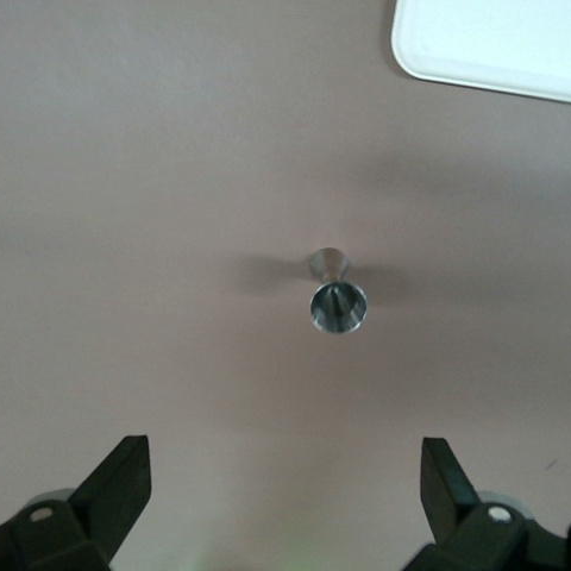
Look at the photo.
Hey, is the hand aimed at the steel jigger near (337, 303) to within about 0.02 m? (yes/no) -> no
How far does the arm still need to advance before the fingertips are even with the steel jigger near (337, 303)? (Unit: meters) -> roughly 0.225 m
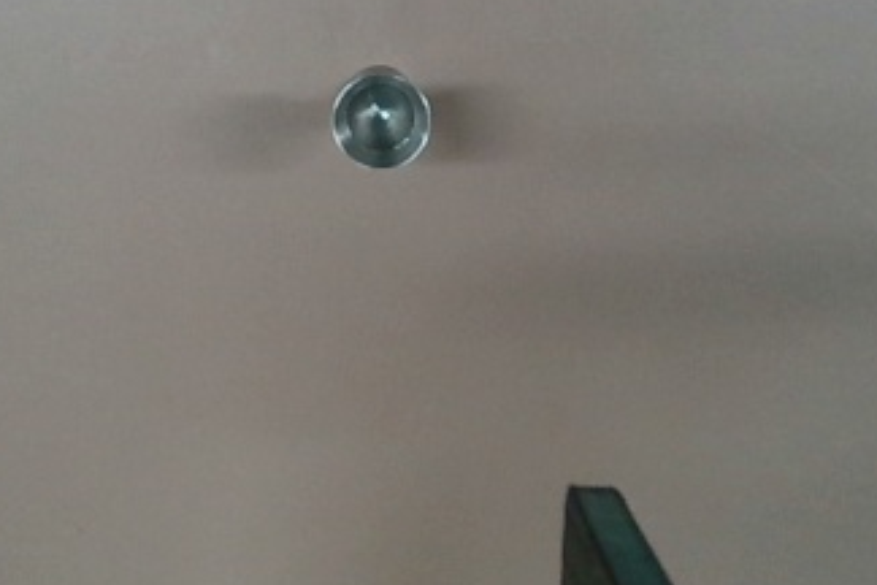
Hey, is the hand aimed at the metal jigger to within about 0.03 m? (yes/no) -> no
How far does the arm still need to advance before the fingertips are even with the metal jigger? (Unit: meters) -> roughly 0.357 m
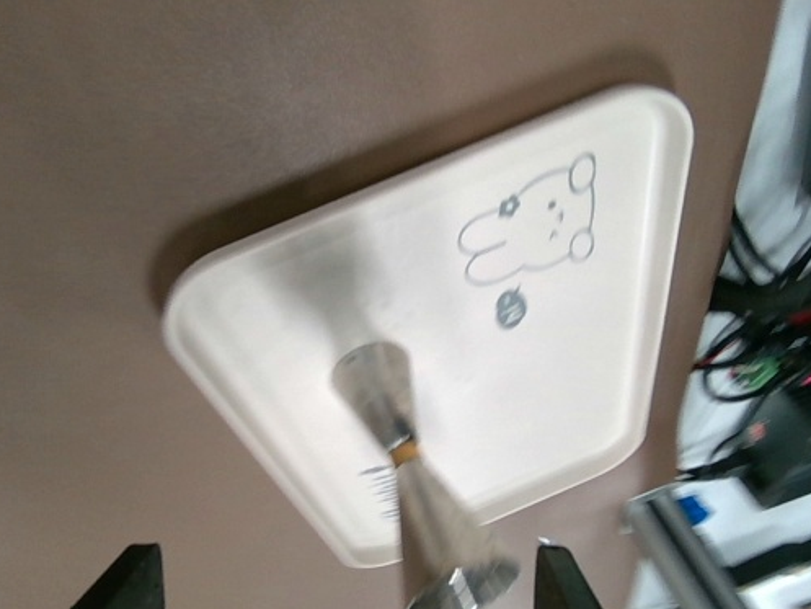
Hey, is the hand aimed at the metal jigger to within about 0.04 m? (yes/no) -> yes
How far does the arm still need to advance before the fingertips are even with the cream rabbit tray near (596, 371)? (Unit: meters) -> roughly 0.216 m
